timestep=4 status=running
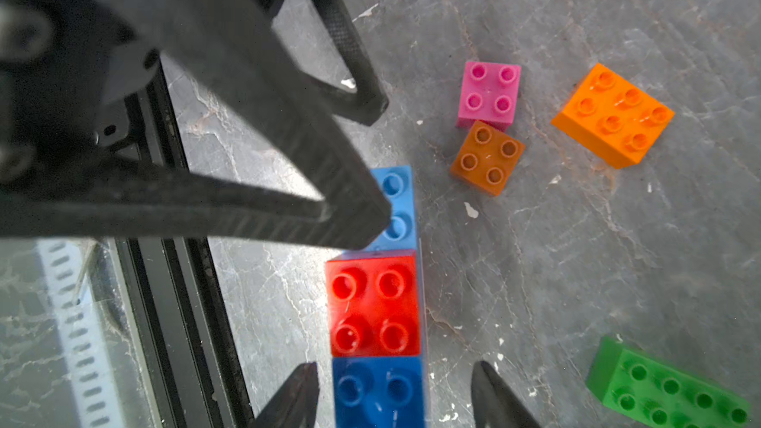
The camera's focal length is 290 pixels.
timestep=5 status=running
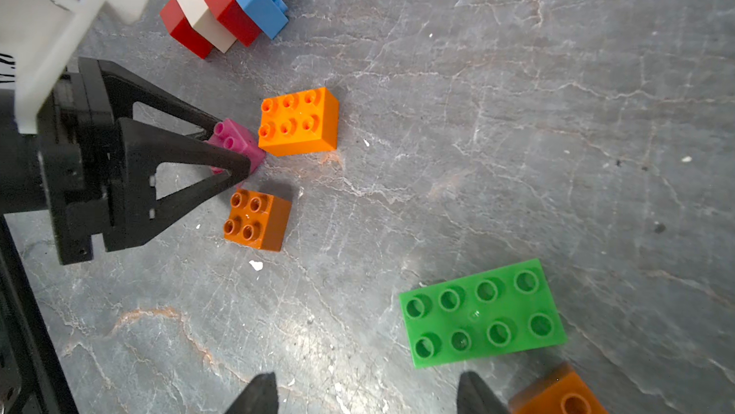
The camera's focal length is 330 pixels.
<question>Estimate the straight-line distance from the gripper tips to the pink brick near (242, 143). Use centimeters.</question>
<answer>From the fingertips, the distance to the pink brick near (242, 143) comes to 17.9 cm.</answer>
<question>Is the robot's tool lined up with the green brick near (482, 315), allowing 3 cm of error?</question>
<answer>no</answer>
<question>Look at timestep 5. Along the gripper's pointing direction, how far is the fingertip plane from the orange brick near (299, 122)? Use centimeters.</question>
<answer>The approach depth from the fingertips to the orange brick near (299, 122) is about 13.9 cm.</answer>
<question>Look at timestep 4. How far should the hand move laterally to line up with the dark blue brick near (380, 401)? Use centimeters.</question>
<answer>The side-to-side move that centers the gripper on the dark blue brick near (380, 401) is 0.5 cm left.</answer>
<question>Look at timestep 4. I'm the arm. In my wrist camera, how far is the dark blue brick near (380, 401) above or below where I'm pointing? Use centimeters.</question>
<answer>In the tool frame, the up-or-down offset from the tool line to the dark blue brick near (380, 401) is 0.3 cm down.</answer>
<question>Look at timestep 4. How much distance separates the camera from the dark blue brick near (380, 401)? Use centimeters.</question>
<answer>The distance from the camera to the dark blue brick near (380, 401) is 9.2 cm.</answer>
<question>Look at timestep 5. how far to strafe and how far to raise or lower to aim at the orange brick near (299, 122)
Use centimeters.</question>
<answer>Aligning the claw with the orange brick near (299, 122) in the gripper's frame takes 4.3 cm left and 3.9 cm up.</answer>
